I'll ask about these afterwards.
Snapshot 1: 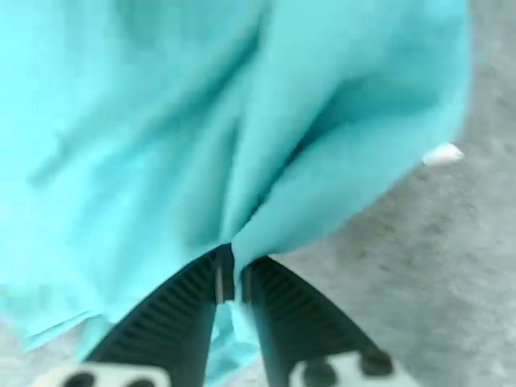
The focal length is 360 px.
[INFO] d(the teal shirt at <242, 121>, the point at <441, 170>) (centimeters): 9.6
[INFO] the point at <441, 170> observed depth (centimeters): 17.0
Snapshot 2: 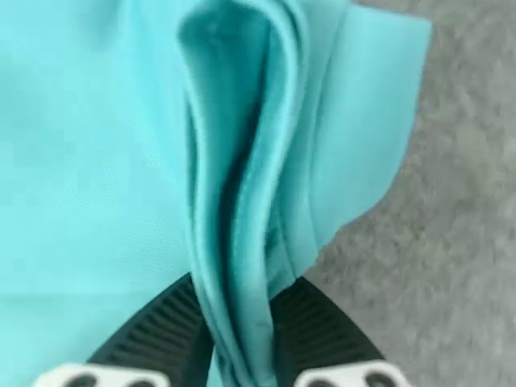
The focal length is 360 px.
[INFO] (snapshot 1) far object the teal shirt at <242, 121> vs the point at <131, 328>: teal shirt at <242, 121>
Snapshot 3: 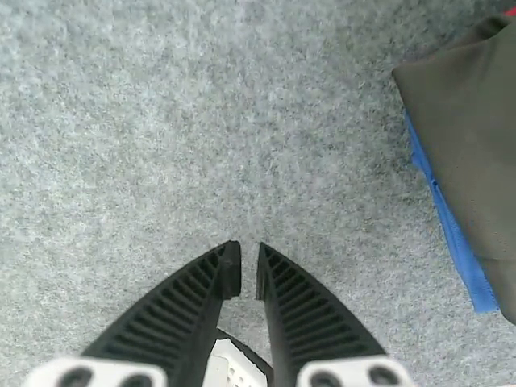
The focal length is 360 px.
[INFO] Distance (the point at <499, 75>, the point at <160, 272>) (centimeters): 22.3
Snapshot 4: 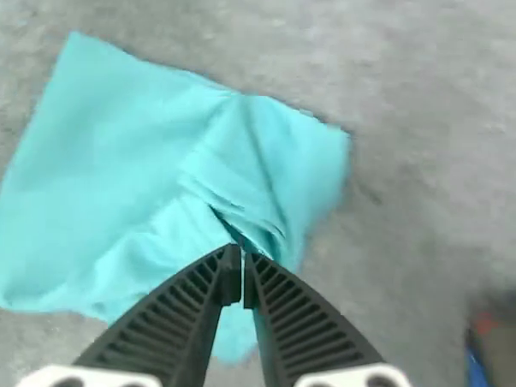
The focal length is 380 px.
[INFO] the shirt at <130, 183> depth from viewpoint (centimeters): 21.8
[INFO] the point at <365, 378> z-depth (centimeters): 7.4
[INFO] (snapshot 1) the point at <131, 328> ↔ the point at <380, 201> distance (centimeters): 12.8
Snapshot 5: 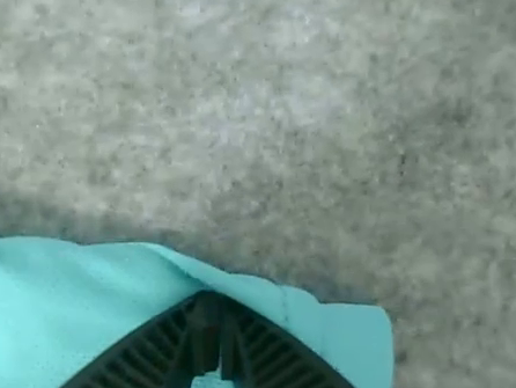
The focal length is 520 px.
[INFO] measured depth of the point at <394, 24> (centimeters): 12.2
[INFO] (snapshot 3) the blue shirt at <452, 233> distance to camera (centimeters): 20.5
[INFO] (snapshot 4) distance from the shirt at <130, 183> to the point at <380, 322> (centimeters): 17.0
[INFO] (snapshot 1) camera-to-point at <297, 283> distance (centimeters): 11.2
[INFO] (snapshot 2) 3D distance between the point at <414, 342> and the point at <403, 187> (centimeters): 7.6
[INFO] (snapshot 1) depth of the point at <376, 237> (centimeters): 18.3
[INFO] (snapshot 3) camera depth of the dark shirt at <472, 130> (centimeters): 15.9
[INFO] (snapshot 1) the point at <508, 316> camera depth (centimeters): 19.6
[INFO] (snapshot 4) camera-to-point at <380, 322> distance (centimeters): 23.6
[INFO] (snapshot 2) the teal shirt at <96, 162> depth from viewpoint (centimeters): 13.2
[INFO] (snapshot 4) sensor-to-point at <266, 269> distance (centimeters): 11.9
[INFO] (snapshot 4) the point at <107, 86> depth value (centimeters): 22.8
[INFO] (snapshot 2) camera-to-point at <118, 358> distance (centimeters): 7.8
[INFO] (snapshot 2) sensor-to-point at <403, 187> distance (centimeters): 15.0
